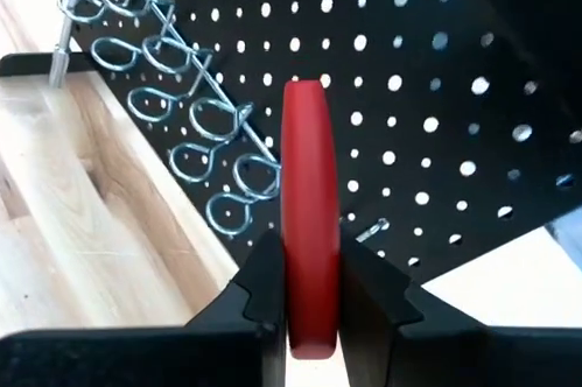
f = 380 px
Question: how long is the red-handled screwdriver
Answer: 7.1 cm

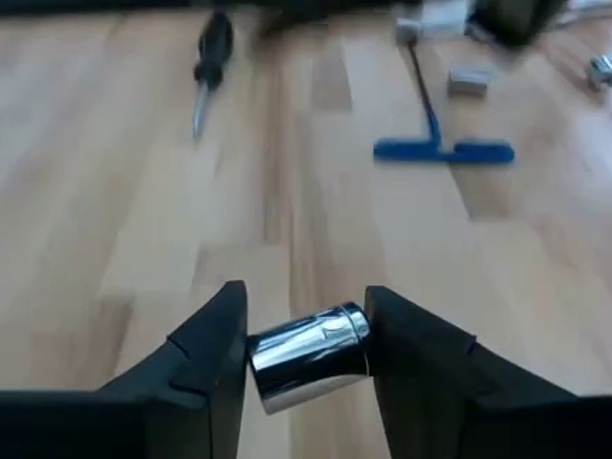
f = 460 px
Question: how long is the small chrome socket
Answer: 2.4 cm

